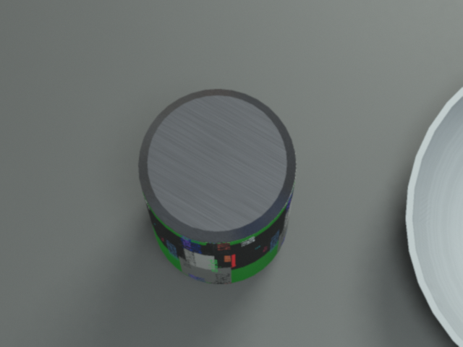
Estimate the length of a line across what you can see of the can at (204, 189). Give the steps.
Real size ≈ 6.4 cm
Opposite edges: (146, 204), (296, 166)
Apparent size = √((296 − 146)² + (204 − 166)²) = 155 px
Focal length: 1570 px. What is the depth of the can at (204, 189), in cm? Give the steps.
Depth = focal length × real size ÷ apparent size = 1570 × 6.4 ÷ 155 = 64.8 cm
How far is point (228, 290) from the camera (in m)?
0.763
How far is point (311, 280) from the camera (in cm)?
76.4
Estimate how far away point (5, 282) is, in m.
0.764
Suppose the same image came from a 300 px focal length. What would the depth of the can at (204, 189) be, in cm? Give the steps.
Depth = focal length × real size ÷ apparent size = 300 × 6.4 ÷ 155 = 12.4 cm
